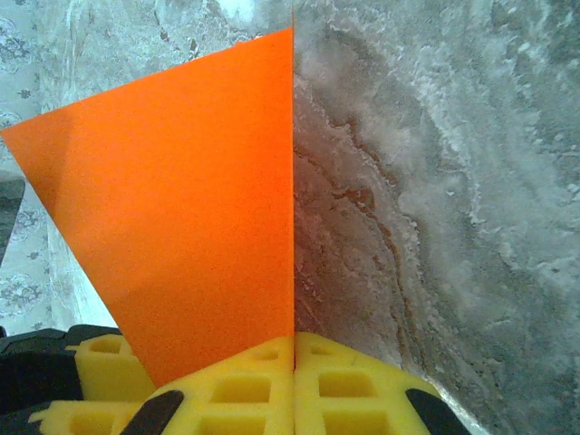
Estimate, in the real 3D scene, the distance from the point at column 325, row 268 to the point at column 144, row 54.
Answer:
about 17 centimeters
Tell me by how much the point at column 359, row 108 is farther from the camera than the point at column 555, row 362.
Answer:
about 3 centimeters
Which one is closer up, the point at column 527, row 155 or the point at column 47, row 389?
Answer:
the point at column 527, row 155
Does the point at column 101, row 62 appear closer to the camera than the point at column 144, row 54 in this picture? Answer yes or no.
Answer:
no
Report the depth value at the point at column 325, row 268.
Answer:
about 12 centimeters
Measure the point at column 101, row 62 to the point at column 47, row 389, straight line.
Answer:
about 24 centimeters
